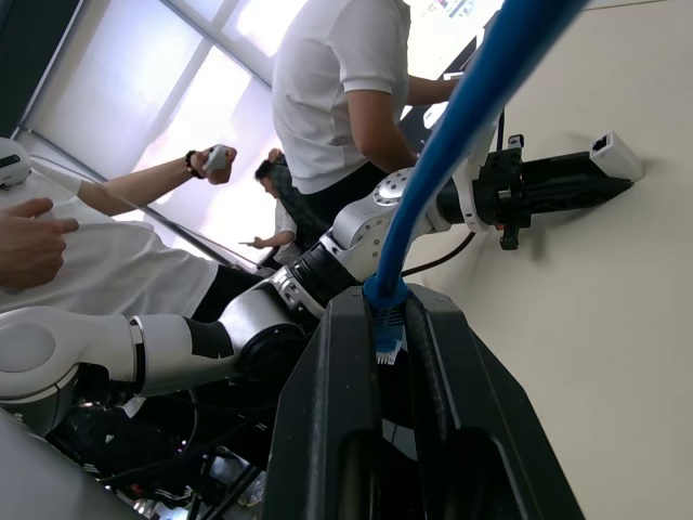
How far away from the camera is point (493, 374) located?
0.218ft

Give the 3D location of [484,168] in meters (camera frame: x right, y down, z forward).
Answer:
(0.110, -0.073, 0.331)

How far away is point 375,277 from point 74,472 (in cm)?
26.9

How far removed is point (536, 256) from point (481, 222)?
0.167 feet

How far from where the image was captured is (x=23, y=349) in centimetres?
27.1

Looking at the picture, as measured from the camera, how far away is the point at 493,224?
0.35m

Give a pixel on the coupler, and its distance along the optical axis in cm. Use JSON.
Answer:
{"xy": [617, 158], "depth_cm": 28.8}

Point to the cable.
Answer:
[455,140]

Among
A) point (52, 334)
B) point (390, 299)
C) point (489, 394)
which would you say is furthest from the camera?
point (52, 334)

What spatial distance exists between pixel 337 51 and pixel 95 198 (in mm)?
604

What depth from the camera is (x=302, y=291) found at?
368 mm

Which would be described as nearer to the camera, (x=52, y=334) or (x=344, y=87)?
(x=52, y=334)

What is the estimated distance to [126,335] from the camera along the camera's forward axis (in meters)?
0.32

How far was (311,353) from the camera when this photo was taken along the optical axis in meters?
0.07

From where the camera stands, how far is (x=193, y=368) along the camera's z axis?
1.119 ft

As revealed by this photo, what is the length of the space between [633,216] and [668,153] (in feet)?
0.17

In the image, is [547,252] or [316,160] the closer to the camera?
[547,252]

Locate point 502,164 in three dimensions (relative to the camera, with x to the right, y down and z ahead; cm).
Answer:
(12.4, -7.5, 32.9)

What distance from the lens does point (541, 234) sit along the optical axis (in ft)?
1.15
